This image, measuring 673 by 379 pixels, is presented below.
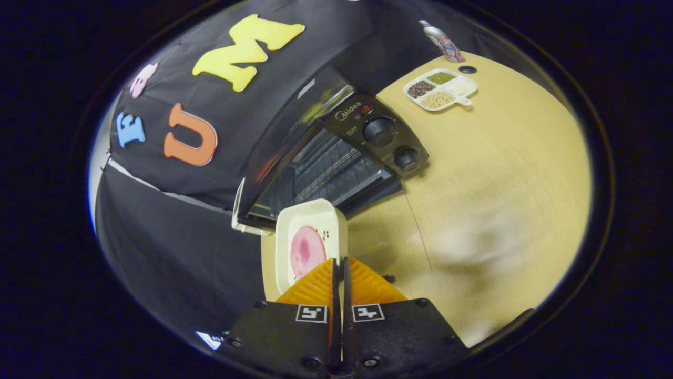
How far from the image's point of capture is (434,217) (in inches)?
8.91

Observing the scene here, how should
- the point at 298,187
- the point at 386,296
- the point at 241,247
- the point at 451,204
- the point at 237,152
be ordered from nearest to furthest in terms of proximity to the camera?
1. the point at 386,296
2. the point at 451,204
3. the point at 298,187
4. the point at 237,152
5. the point at 241,247

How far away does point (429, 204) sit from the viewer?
23.9 cm

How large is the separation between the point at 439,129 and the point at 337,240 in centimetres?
29.0

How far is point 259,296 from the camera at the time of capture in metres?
0.809

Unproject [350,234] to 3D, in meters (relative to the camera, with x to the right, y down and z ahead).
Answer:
(0.026, 0.097, 0.339)

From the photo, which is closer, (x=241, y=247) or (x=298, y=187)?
(x=298, y=187)

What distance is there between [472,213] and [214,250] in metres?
1.185

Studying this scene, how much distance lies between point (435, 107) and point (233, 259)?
1224mm

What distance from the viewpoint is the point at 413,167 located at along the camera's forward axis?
0.219m

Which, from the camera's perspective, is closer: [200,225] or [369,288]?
[369,288]

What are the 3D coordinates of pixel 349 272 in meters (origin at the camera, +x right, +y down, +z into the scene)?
(0.008, 0.067, 0.114)

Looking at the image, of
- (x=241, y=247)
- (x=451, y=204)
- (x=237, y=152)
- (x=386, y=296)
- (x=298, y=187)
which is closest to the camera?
(x=386, y=296)

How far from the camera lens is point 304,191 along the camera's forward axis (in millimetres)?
428

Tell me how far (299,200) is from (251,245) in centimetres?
80.9

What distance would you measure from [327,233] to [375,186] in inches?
5.90

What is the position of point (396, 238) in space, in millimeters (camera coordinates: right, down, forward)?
(97, 87, 262)

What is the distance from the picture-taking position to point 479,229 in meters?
0.165

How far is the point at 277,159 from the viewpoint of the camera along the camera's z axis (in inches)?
8.21

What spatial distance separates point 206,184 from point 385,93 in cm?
91.1

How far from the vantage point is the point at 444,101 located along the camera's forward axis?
0.797ft

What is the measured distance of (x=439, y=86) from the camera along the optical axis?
25.6cm

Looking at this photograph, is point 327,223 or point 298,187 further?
point 298,187
